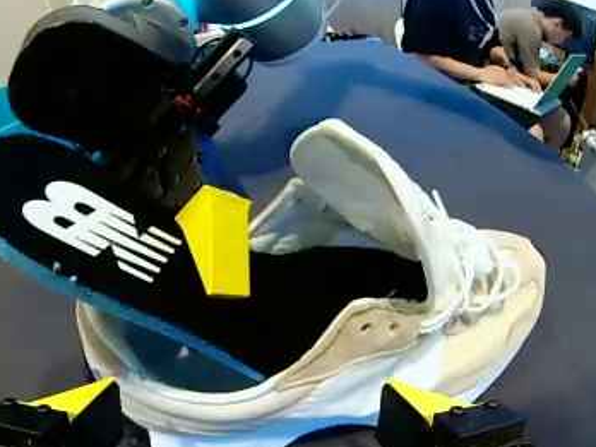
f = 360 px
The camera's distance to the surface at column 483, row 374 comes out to 17 cm.
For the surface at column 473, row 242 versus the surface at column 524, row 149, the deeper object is the surface at column 524, row 149.
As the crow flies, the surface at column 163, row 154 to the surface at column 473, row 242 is 16 cm.
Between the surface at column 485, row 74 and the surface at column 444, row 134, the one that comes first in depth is the surface at column 444, row 134.
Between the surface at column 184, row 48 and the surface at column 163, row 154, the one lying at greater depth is the surface at column 184, row 48.
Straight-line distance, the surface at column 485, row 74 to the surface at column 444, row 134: 89 cm.
